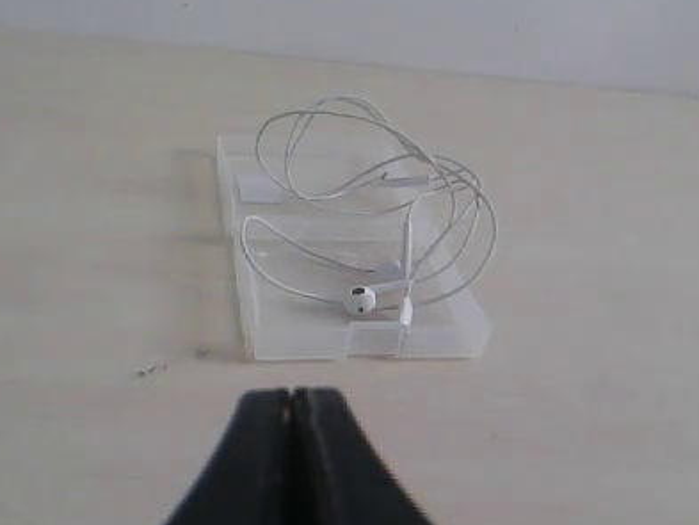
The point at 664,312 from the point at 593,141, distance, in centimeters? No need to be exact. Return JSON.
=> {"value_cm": 19}
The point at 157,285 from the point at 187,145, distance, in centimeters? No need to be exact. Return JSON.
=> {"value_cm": 14}
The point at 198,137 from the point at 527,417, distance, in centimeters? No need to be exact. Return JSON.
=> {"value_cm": 28}
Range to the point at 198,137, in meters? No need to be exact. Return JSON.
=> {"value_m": 0.55}
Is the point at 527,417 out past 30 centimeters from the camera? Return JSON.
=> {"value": true}
